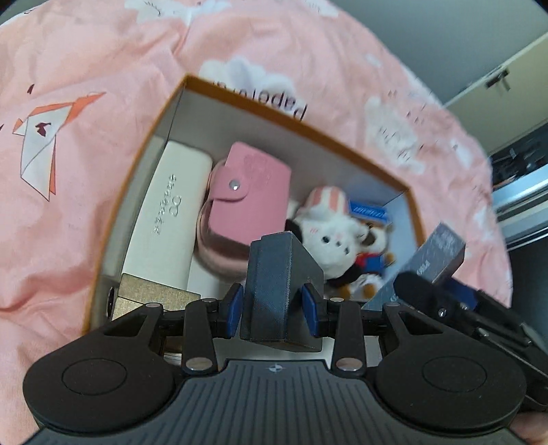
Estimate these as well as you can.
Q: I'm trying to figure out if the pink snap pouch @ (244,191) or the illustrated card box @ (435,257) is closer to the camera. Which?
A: the illustrated card box
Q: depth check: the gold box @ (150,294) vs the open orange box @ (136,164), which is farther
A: the gold box
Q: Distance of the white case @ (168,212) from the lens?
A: 218 millimeters
